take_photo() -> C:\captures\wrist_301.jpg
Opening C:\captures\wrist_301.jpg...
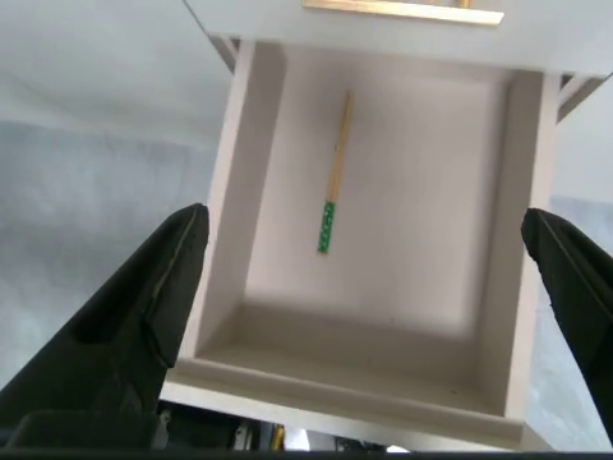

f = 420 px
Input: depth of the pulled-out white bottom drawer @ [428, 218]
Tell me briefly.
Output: It's roughly 57.1 centimeters from the lens.
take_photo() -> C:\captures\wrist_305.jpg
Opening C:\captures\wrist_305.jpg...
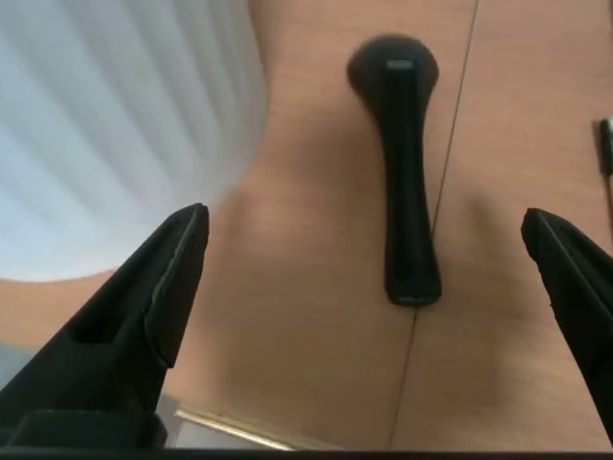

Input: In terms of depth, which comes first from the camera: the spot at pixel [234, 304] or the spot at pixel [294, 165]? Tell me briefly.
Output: That would be the spot at pixel [234, 304].
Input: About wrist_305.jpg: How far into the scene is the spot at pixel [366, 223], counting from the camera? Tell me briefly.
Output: About 20.6 centimeters.
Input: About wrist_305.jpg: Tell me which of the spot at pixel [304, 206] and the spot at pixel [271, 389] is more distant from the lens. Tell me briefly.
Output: The spot at pixel [304, 206] lies farther out.
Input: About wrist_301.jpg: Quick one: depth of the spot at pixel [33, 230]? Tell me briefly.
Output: Approximately 105.5 centimeters.
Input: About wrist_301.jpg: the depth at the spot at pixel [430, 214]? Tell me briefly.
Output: The depth is 57.2 centimeters.
